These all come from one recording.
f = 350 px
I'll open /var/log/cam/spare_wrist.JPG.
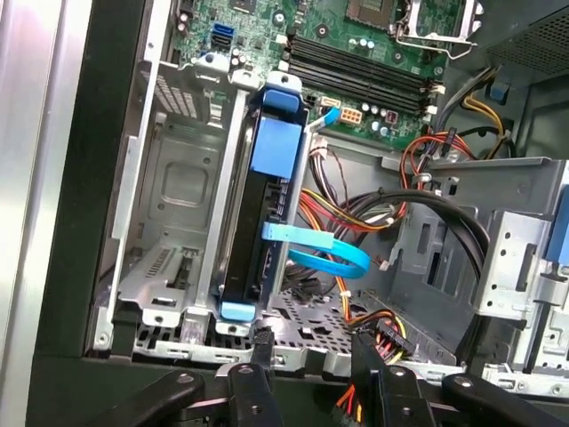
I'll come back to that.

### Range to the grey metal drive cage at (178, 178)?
Approx. 31.5 cm.

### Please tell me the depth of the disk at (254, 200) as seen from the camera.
Approx. 17.8 cm.

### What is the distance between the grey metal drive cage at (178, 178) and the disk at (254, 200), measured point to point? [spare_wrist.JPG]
Approx. 16.1 cm.

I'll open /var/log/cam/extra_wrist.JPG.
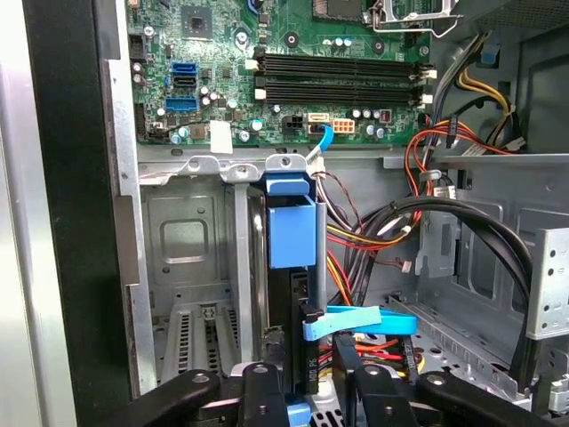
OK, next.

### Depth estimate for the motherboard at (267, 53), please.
Approx. 26.7 cm.

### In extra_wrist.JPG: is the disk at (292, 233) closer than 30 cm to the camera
Yes.

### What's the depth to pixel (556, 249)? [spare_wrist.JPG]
Approx. 19.9 cm.

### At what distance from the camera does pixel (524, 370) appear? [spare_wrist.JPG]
Approx. 21.4 cm.

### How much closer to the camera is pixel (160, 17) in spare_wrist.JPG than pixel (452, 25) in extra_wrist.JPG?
13.7 cm.

